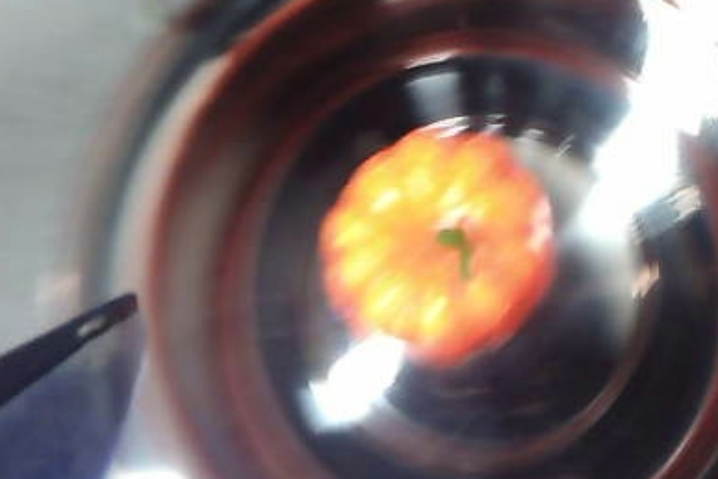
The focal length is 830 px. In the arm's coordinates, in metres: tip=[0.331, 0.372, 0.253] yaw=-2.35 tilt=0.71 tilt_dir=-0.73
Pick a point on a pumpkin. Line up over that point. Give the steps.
Pumpkin: pixel (438, 242)
Where the gripper would land: (454, 396)
Offset right in the image ≈ -0.005 m
Offset up in the image ≈ 0.043 m
Image right, in the arm's axes = (cos(yaw), sin(yaw)) = (cos(-2.35), sin(-2.35)) = (-0.703, -0.711)
Image up, in the arm's axes = (-sin(yaw), cos(yaw)) = (0.711, -0.703)
Move = offset right · image right + offset up · image up = -0.005 · (-0.703, -0.711) + 0.043 · (0.711, -0.703) = (0.034, -0.027) m
Goal = tip + move = (0.331, 0.372) + (0.034, -0.027) = (0.365, 0.345) m
Length of the move = √(0.034² + (-0.027)²) = 0.043 m
Already lined up (within 0.02 m)? 0.043 ≥ 0.02, so no
